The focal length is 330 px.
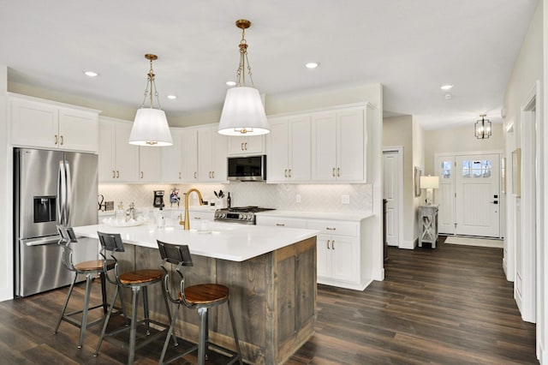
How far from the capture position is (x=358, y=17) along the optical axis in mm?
2832

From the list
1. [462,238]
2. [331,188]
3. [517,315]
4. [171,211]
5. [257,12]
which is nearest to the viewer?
[257,12]

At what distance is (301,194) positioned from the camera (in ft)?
17.4

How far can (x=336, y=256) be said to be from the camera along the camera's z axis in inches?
169

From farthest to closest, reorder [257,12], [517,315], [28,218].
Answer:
1. [28,218]
2. [517,315]
3. [257,12]

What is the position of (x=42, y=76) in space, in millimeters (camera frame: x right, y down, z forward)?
(-2970, -1356, 4254)

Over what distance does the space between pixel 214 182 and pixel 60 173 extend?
7.61 feet

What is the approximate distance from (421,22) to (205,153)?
13.3 feet

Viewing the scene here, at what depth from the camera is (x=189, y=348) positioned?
109 inches

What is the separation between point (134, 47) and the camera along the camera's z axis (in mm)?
3398

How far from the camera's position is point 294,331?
2711 mm

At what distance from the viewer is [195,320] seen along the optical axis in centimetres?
286

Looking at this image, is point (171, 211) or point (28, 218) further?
point (171, 211)

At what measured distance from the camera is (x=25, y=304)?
380 centimetres

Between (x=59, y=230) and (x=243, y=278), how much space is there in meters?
1.90

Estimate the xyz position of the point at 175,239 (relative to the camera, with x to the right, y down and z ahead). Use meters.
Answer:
(-0.80, 0.46, 2.68)

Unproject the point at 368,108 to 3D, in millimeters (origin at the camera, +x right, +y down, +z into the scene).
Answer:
(1292, -1012, 4531)

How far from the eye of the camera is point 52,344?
112 inches

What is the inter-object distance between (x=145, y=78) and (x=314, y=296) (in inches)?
137

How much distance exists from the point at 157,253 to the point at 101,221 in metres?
2.44

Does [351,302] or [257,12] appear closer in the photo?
[257,12]

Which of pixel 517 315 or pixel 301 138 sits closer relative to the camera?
pixel 517 315

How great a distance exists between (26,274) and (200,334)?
10.3 feet
